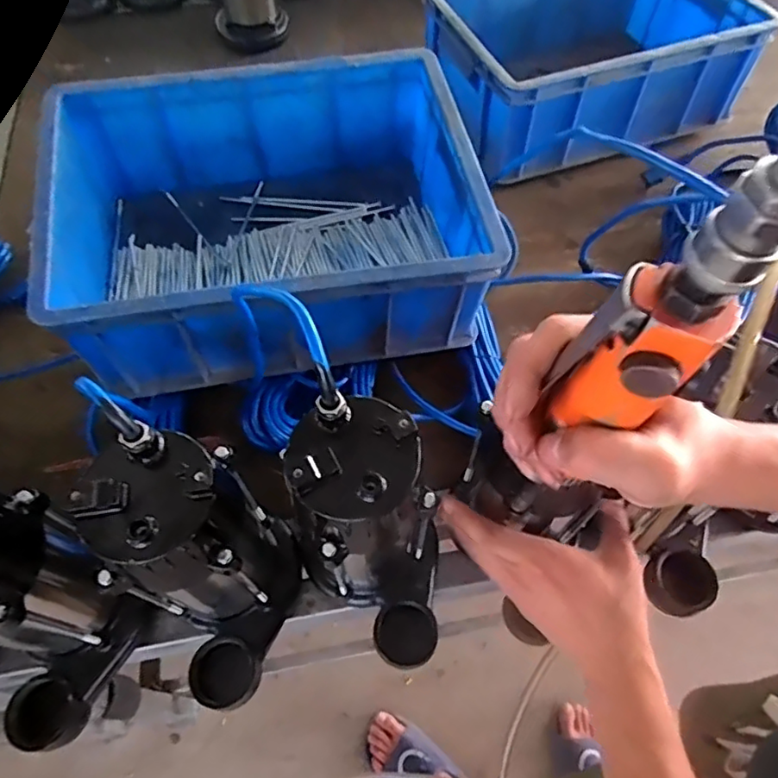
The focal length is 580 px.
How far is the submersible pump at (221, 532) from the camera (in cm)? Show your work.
Opposite edges: (76, 379), (269, 649)
True span ~ 24.0 cm
Span in pixels = sqrt((269 - 76)**2 + (649 - 379)**2) = 332 px
Depth = focal length * true span / span in pixels = 580 * 24.0 / 332 = 41.9 cm
